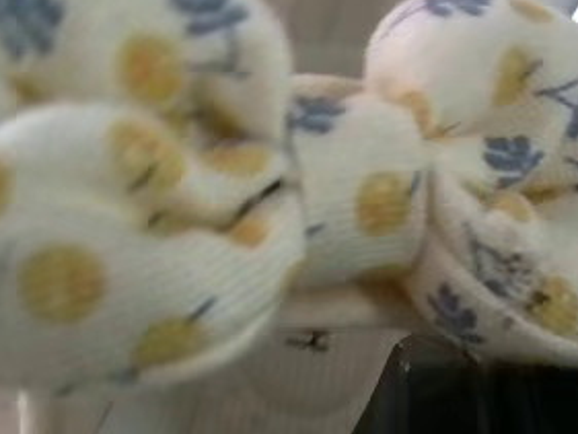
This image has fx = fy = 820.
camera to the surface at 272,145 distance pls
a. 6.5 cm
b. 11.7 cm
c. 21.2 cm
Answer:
a.
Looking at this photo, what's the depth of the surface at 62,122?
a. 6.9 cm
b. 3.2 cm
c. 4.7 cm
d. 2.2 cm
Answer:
a.
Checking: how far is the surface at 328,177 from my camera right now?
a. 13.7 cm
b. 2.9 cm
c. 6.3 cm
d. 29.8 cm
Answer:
c.
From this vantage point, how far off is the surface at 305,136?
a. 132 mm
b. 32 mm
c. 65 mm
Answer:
c.
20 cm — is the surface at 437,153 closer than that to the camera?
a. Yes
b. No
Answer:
a.
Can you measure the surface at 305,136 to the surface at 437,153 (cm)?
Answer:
1.0 cm.
